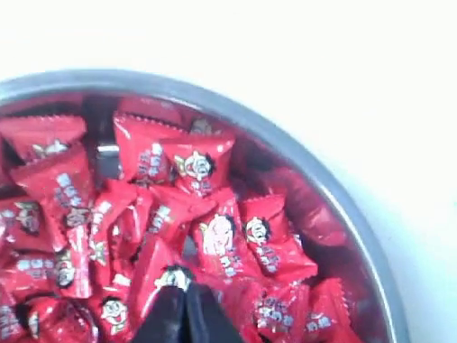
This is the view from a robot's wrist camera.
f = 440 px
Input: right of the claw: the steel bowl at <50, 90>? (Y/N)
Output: N
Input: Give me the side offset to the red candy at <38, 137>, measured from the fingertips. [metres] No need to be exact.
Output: The left/right gap between the gripper fingers and the red candy at <38, 137> measures 0.05 meters left.
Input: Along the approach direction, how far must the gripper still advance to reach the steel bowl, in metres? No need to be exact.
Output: The forward distance from the fingertips along the gripper's axis to the steel bowl is 0.06 meters.
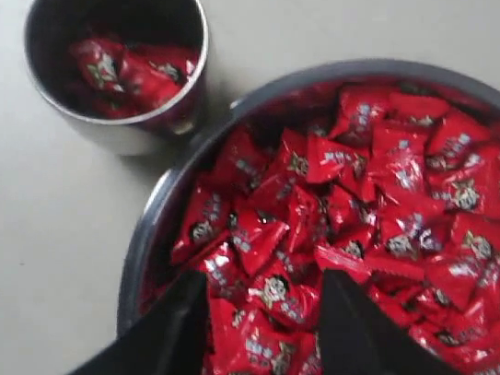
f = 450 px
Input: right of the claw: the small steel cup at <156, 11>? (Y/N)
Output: N
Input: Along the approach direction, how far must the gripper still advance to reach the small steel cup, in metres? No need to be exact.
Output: The forward distance from the fingertips along the gripper's axis to the small steel cup is 0.11 meters.
